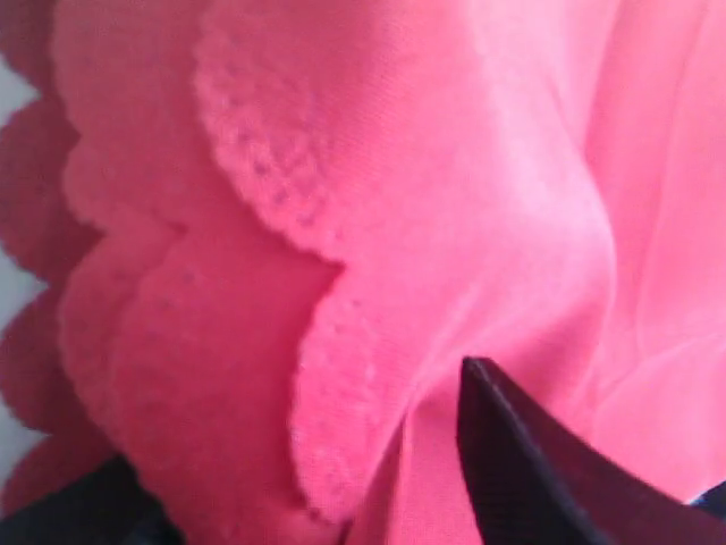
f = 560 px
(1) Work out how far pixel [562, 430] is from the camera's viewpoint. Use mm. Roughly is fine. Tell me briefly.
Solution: Pixel [562, 430] sits 88 mm from the camera.
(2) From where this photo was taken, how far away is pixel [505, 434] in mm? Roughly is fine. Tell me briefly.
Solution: The depth at pixel [505, 434] is 90 mm.
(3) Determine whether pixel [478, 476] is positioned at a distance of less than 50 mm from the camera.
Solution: no
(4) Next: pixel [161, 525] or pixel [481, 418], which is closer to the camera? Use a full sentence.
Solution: Of pixel [161, 525] and pixel [481, 418], the lower depth value goes to pixel [161, 525].
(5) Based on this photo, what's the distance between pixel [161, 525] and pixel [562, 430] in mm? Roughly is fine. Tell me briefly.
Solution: The distance of pixel [161, 525] from pixel [562, 430] is about 59 mm.
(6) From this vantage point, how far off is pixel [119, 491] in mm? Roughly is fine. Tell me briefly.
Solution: Measured from the camera, pixel [119, 491] is 69 mm away.
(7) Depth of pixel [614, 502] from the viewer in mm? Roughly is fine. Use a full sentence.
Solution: From where the picture was taken, pixel [614, 502] is about 68 mm away.
